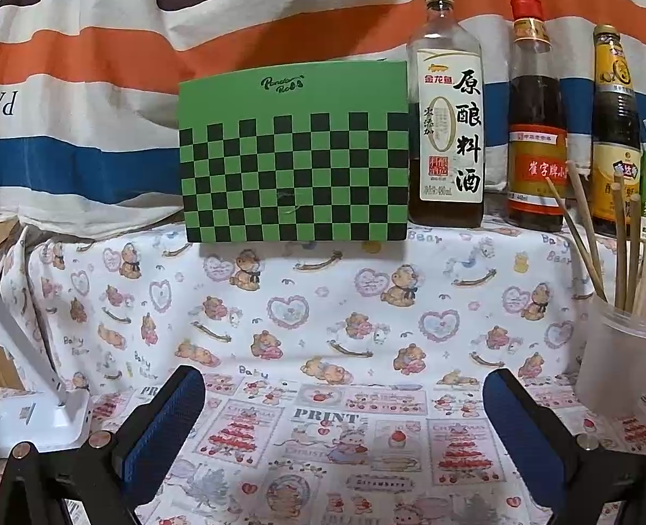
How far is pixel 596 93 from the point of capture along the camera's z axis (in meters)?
0.223

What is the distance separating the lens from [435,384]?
0.284 meters

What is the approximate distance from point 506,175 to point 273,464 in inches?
12.98

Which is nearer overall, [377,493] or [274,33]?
[377,493]

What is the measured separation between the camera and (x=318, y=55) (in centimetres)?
31.3

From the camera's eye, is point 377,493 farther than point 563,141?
No

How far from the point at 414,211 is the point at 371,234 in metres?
0.072

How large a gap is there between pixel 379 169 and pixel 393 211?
3.1 cm

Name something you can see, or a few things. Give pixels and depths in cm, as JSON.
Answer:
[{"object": "green checkered box", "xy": [294, 157], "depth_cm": 22.1}]

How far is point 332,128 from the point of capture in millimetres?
212

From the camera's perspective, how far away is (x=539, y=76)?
0.226m

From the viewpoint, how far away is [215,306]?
0.286 metres

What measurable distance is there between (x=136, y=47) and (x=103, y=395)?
37.3 centimetres

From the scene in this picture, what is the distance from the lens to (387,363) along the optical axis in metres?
0.286

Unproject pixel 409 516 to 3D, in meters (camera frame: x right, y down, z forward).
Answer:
(0.049, 0.151, 0.149)

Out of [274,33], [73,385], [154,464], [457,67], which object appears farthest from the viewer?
[73,385]

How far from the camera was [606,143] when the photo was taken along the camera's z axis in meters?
0.226

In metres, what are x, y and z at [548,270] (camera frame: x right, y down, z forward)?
(0.198, 0.006, 0.242)
